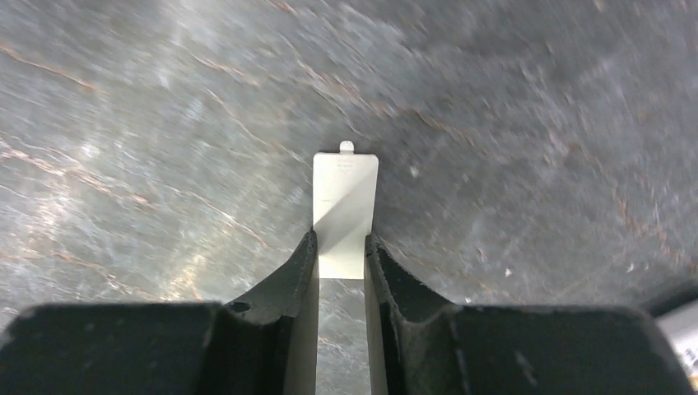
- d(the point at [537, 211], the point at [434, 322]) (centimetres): 12.7
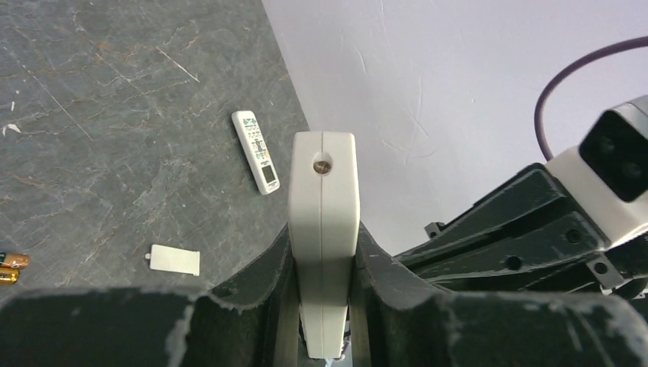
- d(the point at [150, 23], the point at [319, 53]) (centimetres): 43.9
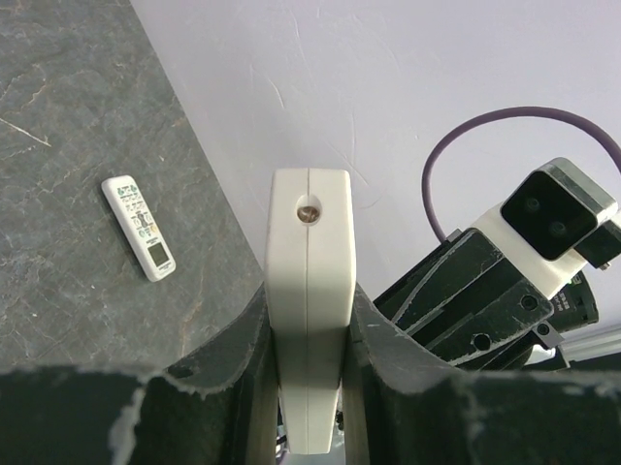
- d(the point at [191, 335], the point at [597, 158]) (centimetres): 71.5
